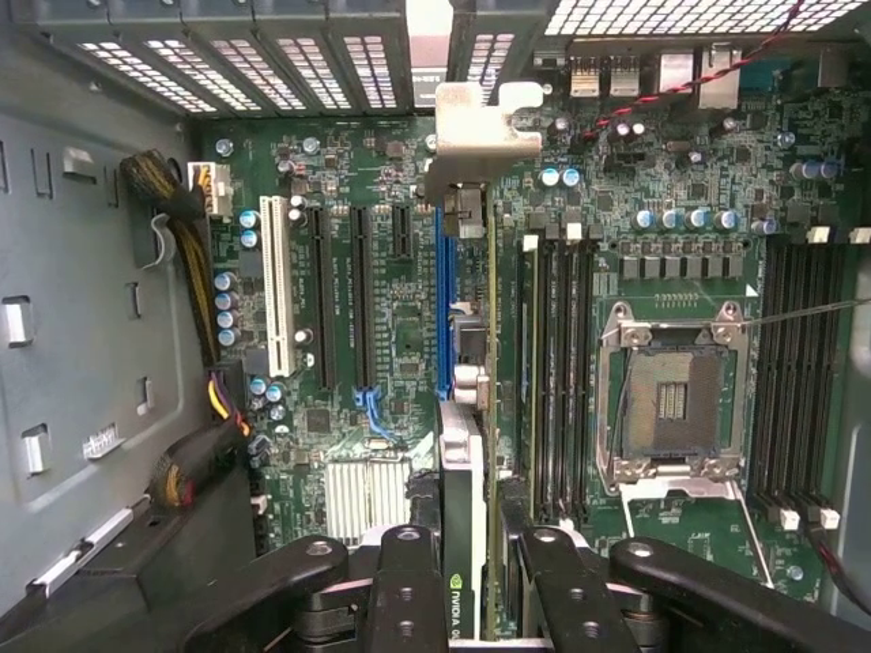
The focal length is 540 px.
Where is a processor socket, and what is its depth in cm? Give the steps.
Location: (674, 402)
Opposite edges: (672, 320), (672, 475)
Size in pixels = 475 - 320 = 155 px
True size ≈ 8.1 cm
Distance from the camera = focal length * true size / size in pixels = 540 * 8.1 / 155 = 28.2 cm
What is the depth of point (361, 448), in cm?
27.8
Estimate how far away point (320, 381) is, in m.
0.268
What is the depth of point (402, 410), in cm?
27.4
